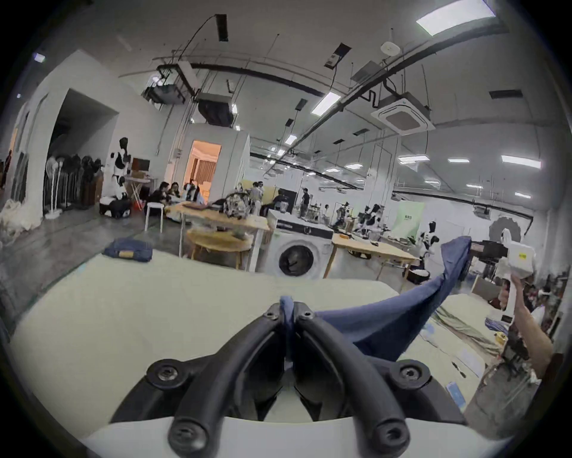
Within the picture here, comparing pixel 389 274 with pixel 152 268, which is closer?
pixel 152 268

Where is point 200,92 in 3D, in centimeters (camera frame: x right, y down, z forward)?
(-256.2, -406.9, 351.4)

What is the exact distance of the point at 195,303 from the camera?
1.836ft

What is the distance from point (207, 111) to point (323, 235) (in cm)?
527.7

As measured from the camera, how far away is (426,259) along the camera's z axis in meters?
3.260

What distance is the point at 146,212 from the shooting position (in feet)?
9.967

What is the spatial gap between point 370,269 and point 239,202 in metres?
3.658

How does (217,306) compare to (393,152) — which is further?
(393,152)

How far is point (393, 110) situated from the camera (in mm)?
2291

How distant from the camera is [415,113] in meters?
2.015

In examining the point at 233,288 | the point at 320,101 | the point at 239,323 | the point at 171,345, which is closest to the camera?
the point at 171,345

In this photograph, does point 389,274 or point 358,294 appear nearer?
point 358,294

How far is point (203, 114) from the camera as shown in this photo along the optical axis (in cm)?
423.1

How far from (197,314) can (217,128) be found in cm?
652.5

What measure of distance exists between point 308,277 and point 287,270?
24.5 cm

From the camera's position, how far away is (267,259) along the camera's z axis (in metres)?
1.536

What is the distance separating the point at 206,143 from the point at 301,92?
13.332ft

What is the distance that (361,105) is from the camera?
15.374 ft

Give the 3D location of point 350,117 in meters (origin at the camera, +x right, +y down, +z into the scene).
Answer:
(2.729, -4.767, 5.834)

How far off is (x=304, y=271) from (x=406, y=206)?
5001 millimetres

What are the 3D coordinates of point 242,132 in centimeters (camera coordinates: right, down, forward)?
(-163.3, -358.1, 547.5)

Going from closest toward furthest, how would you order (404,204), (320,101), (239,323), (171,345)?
(171,345) < (239,323) < (320,101) < (404,204)

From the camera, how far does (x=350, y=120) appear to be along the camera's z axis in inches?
240.59
